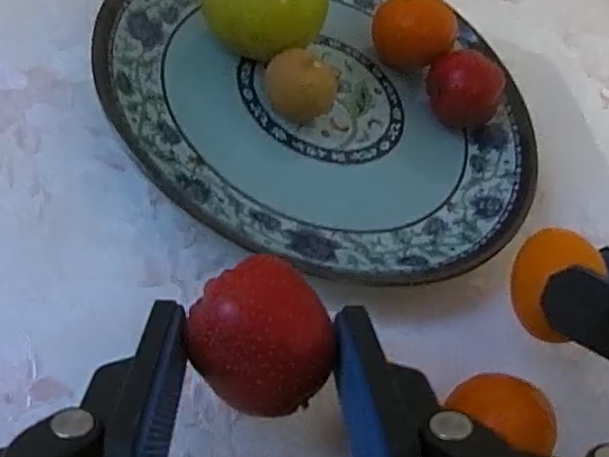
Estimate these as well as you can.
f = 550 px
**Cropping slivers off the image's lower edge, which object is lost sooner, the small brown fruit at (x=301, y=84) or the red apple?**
The red apple

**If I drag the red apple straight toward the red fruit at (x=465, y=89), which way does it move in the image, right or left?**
Right

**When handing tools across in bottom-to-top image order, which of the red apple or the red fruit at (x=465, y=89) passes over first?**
The red apple

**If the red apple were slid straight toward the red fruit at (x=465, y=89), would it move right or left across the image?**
Right

